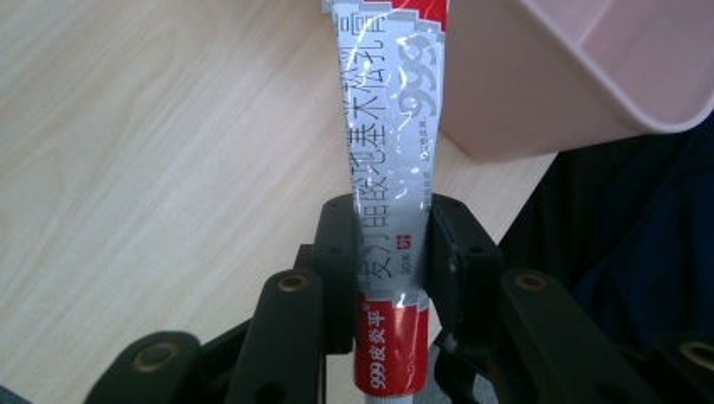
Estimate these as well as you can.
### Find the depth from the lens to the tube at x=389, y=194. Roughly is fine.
9 cm

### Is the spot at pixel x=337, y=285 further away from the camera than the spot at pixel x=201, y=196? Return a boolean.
False

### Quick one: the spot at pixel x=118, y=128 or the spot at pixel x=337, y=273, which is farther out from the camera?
The spot at pixel x=118, y=128

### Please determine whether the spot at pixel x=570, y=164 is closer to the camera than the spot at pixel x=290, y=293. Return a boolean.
False

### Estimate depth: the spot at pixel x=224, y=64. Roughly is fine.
23 cm

